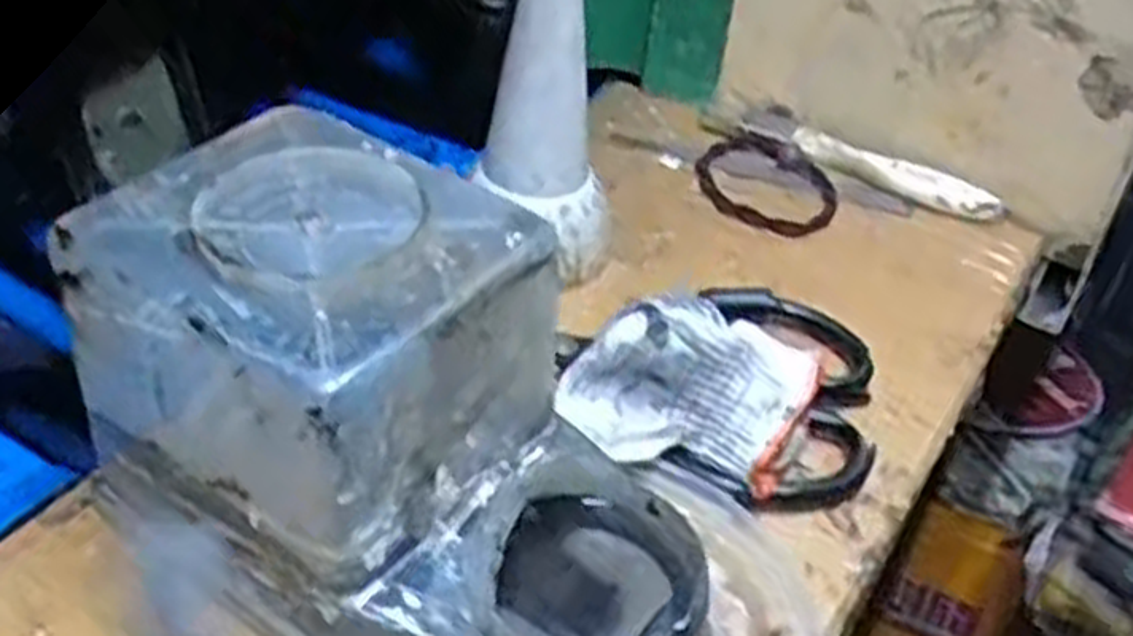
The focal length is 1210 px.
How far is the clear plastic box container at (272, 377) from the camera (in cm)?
35.5
